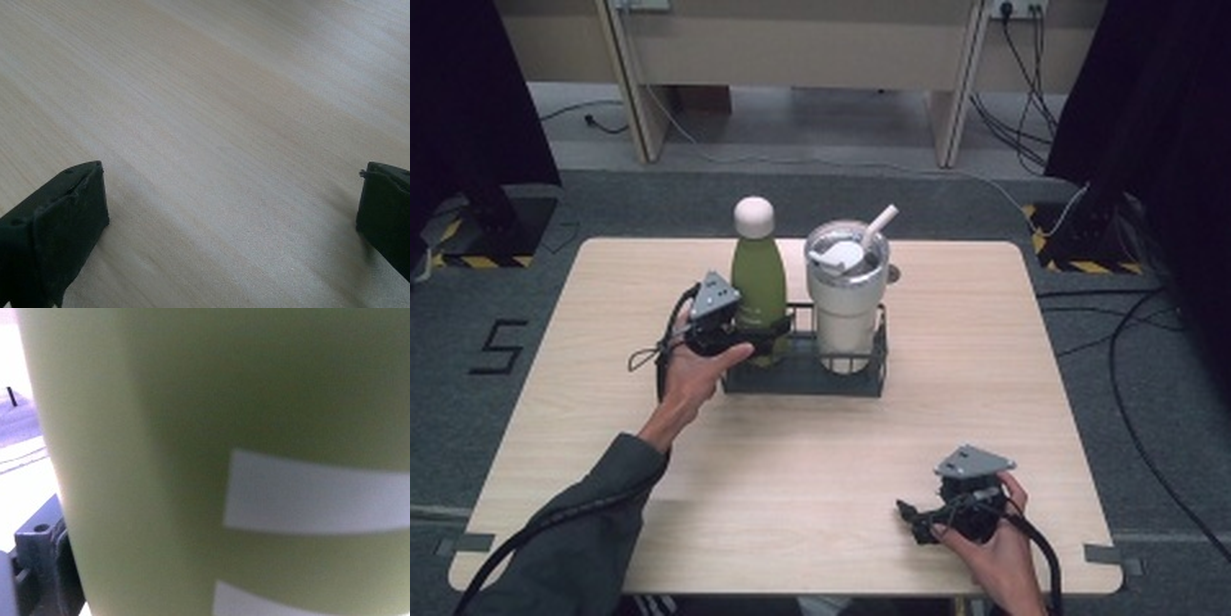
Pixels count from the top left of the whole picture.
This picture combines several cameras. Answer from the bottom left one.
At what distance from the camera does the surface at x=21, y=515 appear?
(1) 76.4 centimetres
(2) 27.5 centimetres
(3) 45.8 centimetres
(2)
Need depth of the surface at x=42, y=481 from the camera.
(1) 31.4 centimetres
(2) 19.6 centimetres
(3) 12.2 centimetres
(1)
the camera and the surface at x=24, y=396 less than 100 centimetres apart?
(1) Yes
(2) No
(2)
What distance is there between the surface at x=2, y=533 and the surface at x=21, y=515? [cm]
2.2 centimetres
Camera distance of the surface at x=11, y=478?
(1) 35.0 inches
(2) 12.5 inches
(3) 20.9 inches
(2)
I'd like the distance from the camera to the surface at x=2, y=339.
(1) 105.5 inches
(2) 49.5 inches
(2)
